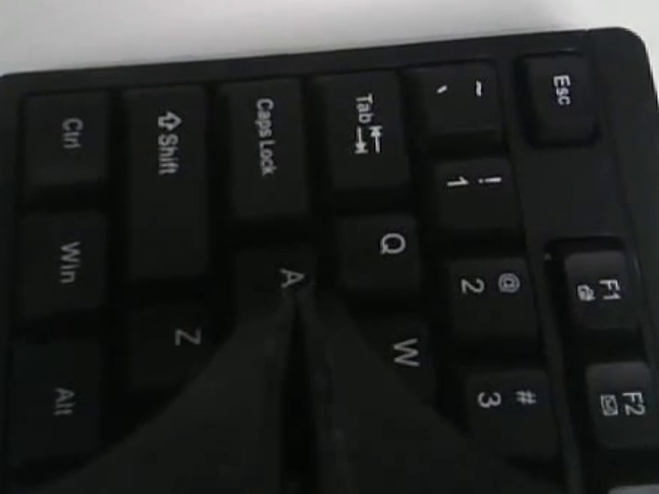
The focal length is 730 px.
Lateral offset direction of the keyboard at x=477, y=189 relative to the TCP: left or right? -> right
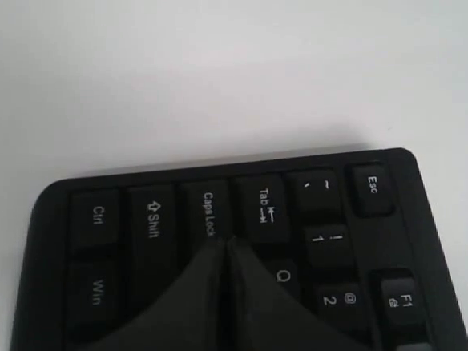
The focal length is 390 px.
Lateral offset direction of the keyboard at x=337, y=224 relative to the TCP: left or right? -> right
